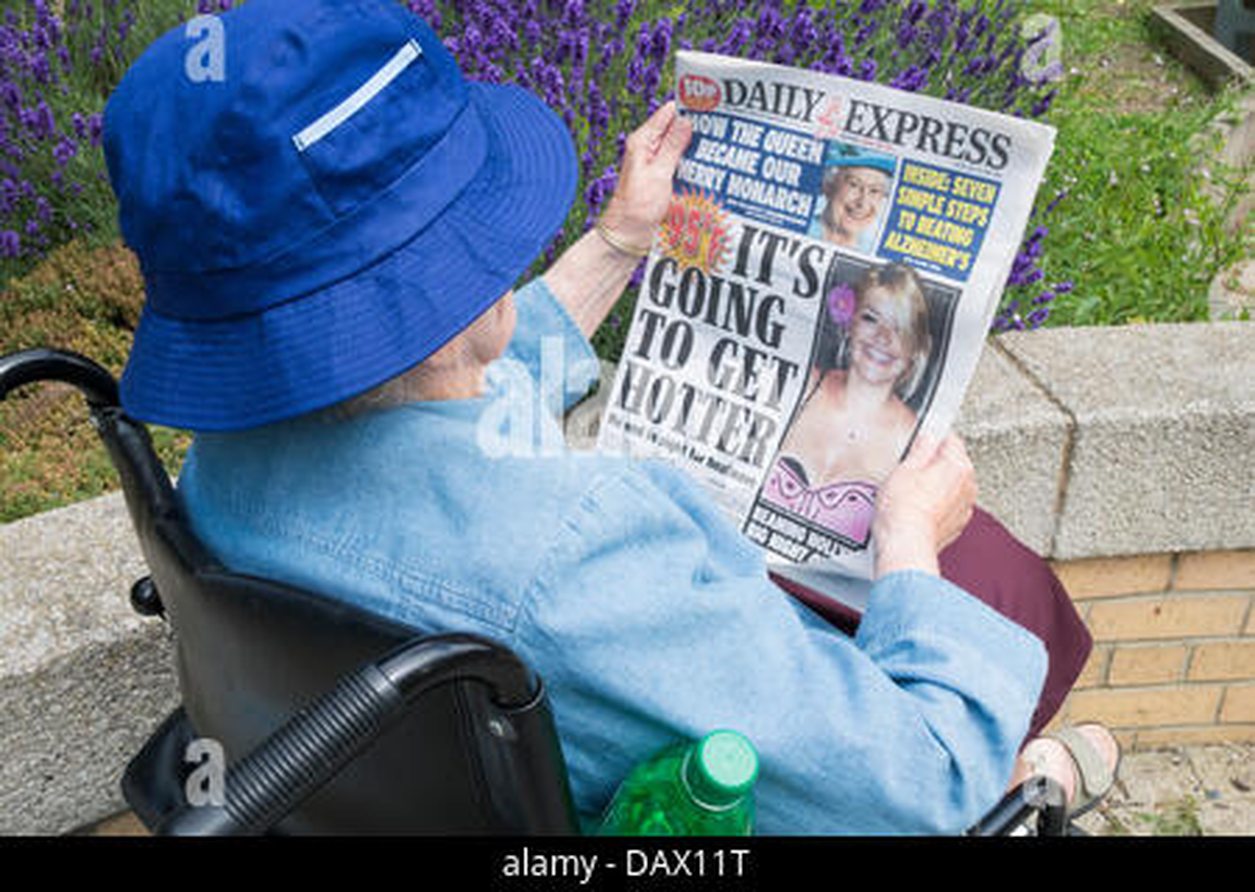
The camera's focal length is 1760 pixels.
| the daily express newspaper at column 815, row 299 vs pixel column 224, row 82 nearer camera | pixel column 224, row 82 |
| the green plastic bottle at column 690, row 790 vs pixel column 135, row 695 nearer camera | the green plastic bottle at column 690, row 790 |
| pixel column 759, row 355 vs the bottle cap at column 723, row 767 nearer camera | the bottle cap at column 723, row 767 |
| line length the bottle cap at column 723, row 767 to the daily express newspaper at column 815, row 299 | 40.5 cm |
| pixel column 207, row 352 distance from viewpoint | 98.3 cm |
